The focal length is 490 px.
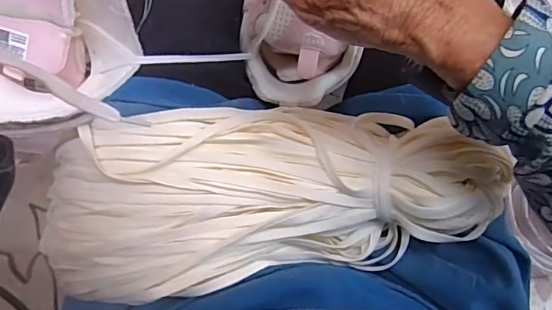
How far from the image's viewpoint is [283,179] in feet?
1.208

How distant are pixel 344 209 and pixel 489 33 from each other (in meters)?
0.174

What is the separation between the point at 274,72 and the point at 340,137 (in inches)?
4.05

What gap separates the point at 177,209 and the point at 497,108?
0.238m

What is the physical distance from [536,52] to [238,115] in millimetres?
225

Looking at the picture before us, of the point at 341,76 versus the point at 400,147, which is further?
the point at 341,76

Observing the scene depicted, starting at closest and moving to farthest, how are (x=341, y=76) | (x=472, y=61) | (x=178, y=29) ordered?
(x=472, y=61), (x=341, y=76), (x=178, y=29)

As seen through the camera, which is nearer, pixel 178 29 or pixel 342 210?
pixel 342 210

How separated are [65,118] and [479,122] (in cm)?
30.8

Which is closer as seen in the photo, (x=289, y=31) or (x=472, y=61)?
(x=472, y=61)

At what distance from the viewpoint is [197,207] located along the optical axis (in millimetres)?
374

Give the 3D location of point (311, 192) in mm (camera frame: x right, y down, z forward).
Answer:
(26, 27, 361)

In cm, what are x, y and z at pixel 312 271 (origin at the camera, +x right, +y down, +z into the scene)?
(2.8, 8.7, 37.5)

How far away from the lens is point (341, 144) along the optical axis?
0.371 meters

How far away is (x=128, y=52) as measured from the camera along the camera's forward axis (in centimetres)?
39.1

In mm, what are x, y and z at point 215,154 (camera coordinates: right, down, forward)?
(-44, -1, 378)

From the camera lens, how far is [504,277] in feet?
1.252

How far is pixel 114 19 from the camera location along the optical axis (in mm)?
379

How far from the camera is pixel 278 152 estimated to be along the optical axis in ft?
1.229

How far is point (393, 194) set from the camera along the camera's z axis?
1.131 feet

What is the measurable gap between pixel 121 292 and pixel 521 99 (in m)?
0.310

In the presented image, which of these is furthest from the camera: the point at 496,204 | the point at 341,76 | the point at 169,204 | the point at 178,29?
the point at 178,29

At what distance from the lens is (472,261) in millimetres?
381
